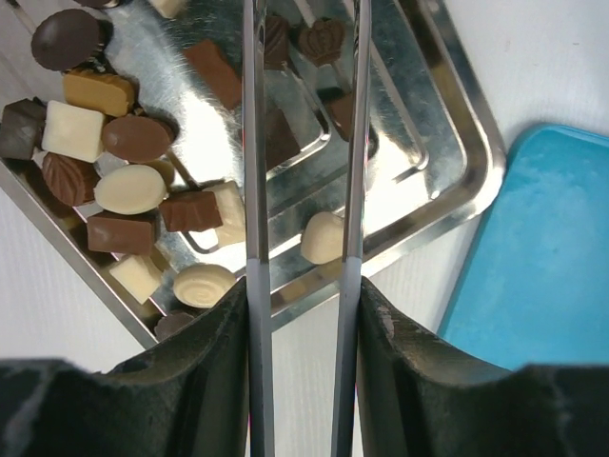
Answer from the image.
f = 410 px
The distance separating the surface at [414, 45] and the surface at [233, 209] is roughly 139 millimeters.
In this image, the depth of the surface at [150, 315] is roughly 265 millimeters.
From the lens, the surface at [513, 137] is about 252 millimeters away.
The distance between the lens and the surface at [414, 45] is 232 millimeters.
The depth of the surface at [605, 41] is 238 millimeters.
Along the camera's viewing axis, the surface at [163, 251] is 258 millimeters out.
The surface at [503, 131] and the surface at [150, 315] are 251 millimeters apart.
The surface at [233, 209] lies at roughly 238 millimeters from the camera.
